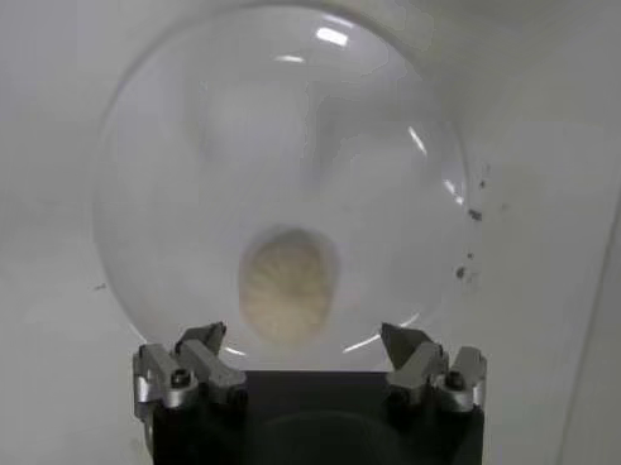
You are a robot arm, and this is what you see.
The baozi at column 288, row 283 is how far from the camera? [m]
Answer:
0.359 meters
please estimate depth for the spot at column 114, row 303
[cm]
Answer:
31.8 centimeters
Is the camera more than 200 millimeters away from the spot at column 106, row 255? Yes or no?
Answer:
yes
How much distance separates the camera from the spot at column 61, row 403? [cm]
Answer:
33.4 centimeters
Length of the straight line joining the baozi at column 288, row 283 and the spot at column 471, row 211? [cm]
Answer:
18.5 centimeters
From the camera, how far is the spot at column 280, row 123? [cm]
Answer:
35.1 centimeters
